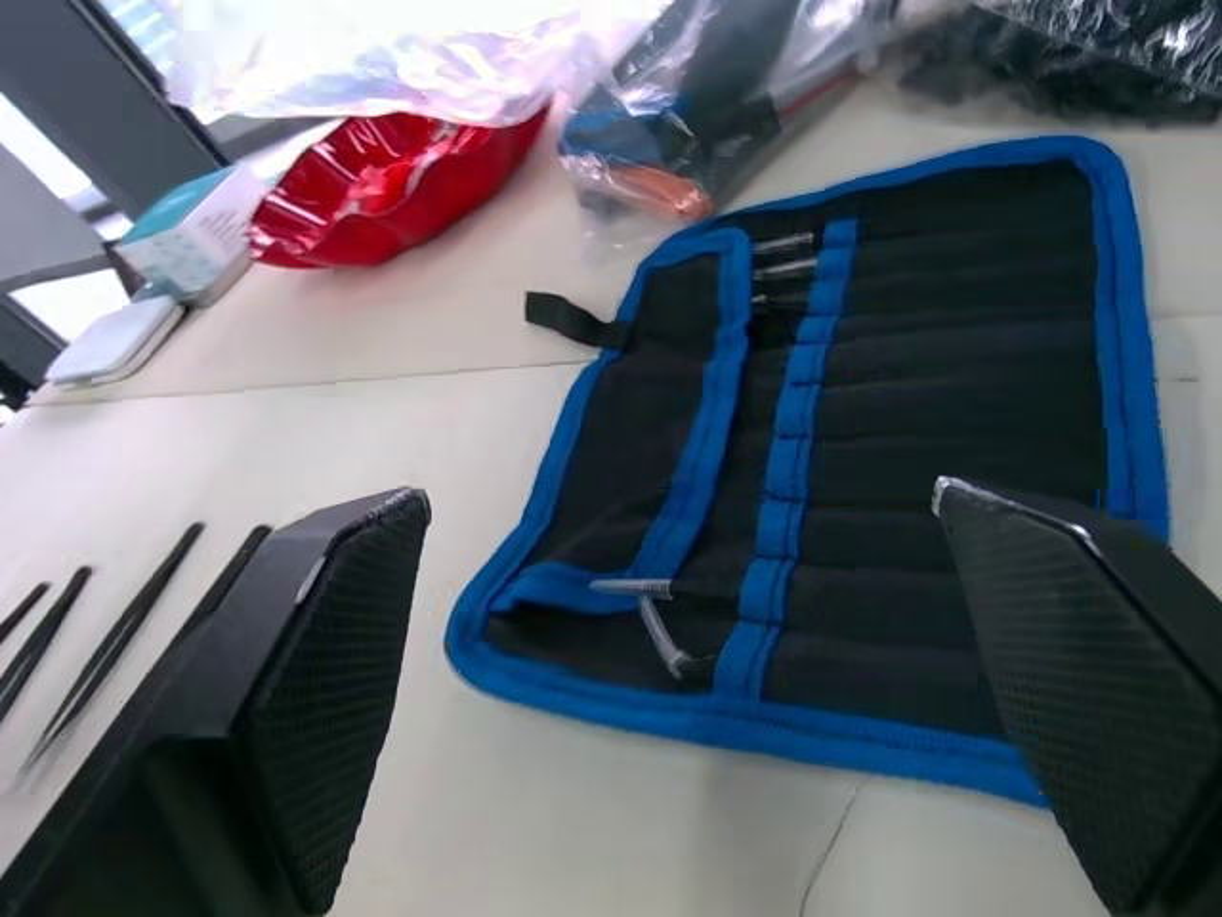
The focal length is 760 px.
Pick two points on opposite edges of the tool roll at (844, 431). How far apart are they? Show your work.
Real size: about 17.4 cm
Edge pixels: (576, 383), (1166, 490)
Apparent size = sqrt((1166 - 576)^2 + (490 - 383)^2) = 600 px
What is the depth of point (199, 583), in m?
0.320
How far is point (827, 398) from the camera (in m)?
0.207
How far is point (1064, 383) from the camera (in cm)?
17.6
